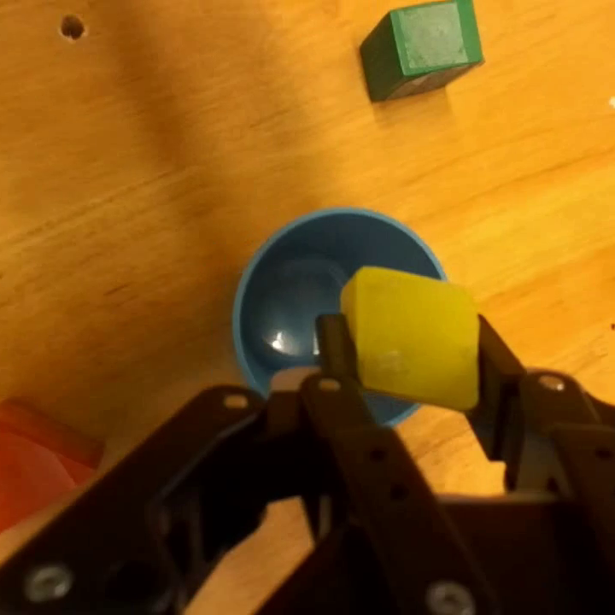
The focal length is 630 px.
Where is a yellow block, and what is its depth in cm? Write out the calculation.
Pixel: (410, 313)
Edges: (348, 325), (477, 349)
Span in the image = sqrt((477 - 348)^2 + (349 - 325)^2) = 131 px
True span ≈ 3.1 cm
Distance = focal length * true span / span in the image = 630 * 3.1 / 131 = 14.9 cm
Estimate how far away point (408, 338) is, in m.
0.150
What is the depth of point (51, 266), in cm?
28.0
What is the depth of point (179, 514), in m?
0.094
